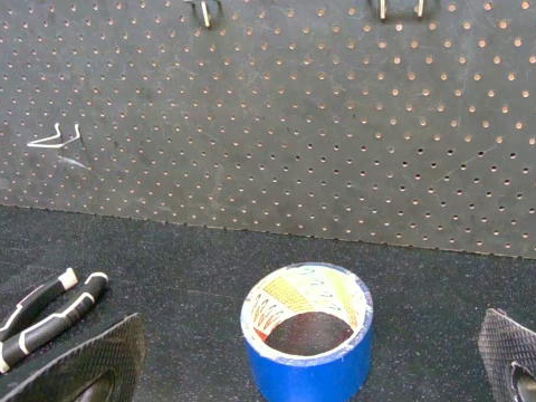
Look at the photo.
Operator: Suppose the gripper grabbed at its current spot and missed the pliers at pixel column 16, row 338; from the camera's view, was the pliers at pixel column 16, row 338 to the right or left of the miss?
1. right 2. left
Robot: 2
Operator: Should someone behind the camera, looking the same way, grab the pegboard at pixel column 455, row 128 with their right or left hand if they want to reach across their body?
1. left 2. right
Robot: 1
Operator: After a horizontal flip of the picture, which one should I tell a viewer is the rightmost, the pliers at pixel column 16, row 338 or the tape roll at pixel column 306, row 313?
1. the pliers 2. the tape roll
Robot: 1
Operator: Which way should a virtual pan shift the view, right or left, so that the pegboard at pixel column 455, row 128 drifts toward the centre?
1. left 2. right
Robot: 2
